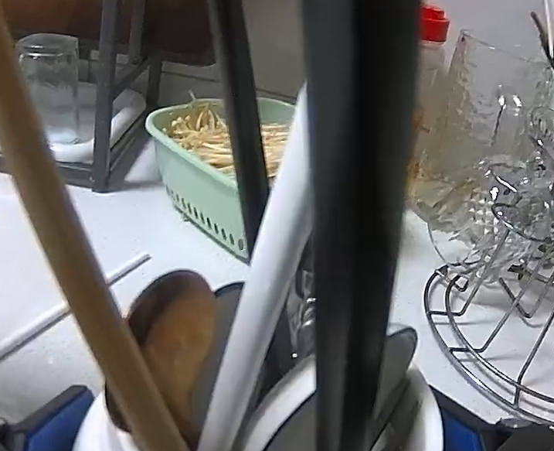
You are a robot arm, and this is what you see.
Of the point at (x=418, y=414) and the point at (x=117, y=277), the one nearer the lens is the point at (x=418, y=414).
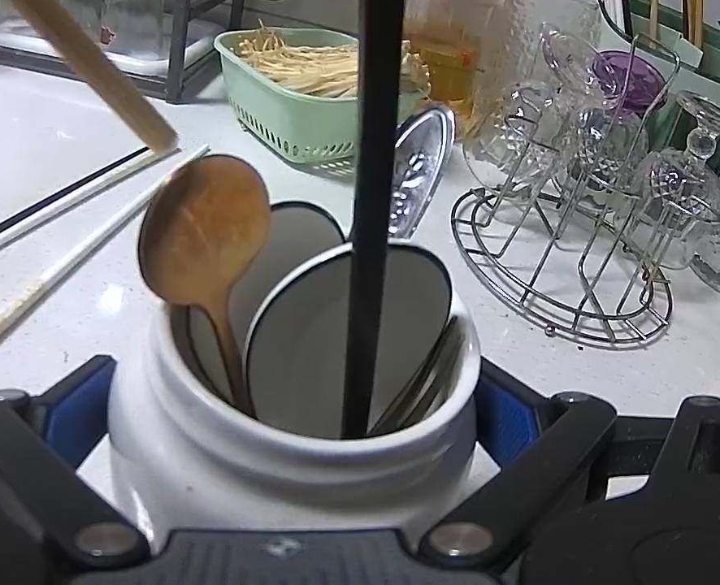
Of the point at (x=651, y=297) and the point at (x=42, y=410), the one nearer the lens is the point at (x=42, y=410).
